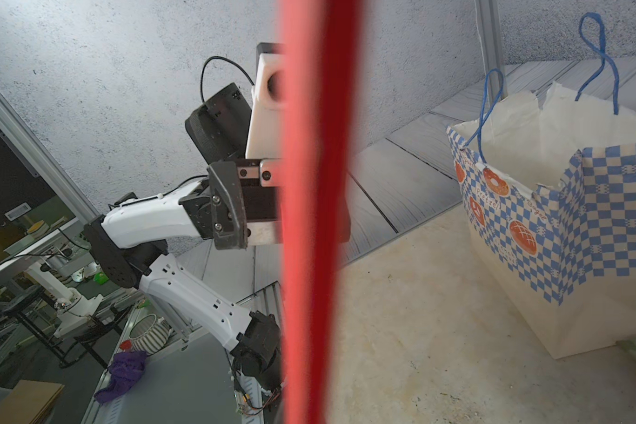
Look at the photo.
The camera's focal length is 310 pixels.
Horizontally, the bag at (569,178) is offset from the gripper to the right.
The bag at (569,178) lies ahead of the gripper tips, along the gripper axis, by 26.0 cm.
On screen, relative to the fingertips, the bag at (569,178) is higher.
